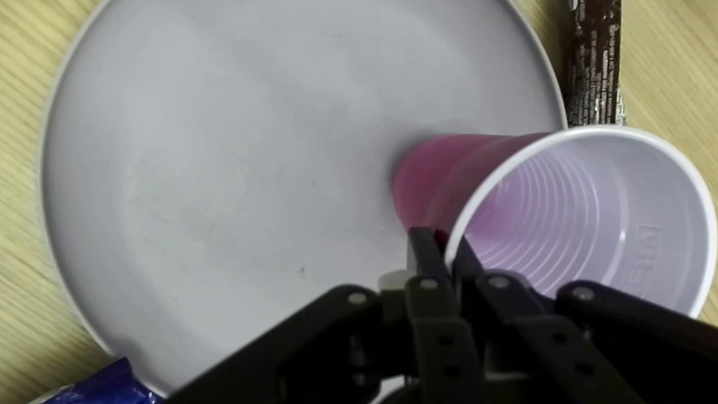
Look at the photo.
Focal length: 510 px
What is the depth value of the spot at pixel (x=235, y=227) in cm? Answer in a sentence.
The spot at pixel (x=235, y=227) has a depth from the camera of 26.4 cm.
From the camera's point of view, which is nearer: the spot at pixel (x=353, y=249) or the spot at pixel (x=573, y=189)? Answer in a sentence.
The nearer to the camera, of the spot at pixel (x=353, y=249) and the spot at pixel (x=573, y=189), is the spot at pixel (x=573, y=189).
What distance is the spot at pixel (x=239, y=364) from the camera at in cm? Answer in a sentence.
The distance from the camera to the spot at pixel (x=239, y=364) is 9.8 cm.
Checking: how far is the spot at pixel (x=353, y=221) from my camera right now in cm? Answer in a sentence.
The z-distance from the camera to the spot at pixel (x=353, y=221) is 27.8 cm.
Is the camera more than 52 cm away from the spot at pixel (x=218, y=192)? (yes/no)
No
